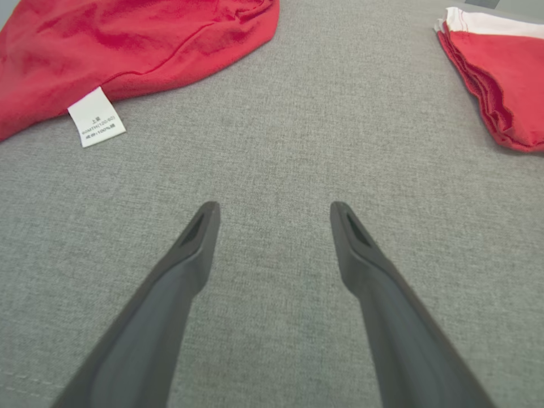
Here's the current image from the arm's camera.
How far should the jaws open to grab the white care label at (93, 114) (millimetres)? The white care label at (93, 114) is roughly 26 millimetres across.
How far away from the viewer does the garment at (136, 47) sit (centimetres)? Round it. The z-distance from the camera to the garment at (136, 47) is 19 centimetres.
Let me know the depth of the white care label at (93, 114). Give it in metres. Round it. The depth of the white care label at (93, 114) is 0.17 metres.
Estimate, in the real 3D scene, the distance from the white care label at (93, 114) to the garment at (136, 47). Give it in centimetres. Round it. The distance separating the white care label at (93, 114) and the garment at (136, 47) is roughly 6 centimetres.
